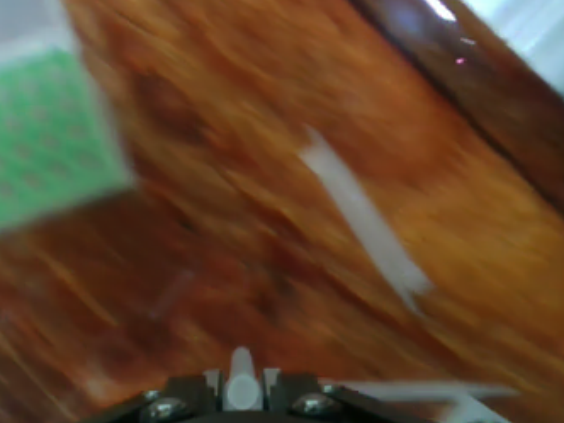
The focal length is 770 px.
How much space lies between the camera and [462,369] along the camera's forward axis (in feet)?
1.942

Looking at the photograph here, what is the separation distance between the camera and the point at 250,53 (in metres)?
0.585

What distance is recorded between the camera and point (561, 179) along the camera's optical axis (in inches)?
23.45

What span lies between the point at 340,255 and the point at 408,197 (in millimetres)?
68

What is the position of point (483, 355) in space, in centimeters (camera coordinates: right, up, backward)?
(15.2, -10.8, -59.3)

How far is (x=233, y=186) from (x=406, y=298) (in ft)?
0.514

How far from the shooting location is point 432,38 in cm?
59.1

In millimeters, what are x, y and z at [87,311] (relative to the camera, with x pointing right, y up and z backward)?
(-146, -75, -578)

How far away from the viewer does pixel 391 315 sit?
58.9 centimetres

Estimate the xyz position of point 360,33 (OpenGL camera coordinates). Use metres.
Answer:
(0.061, 0.138, -0.589)

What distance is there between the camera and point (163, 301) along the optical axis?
22.86 inches

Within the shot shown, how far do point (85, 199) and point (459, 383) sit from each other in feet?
1.032

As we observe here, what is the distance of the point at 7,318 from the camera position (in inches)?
22.62

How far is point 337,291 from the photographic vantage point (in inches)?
23.12

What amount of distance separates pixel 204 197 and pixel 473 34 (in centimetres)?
24.2

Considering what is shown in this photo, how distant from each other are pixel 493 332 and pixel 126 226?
28.9 cm

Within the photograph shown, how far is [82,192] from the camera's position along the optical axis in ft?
1.471

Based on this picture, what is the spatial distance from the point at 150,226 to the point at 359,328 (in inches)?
6.93
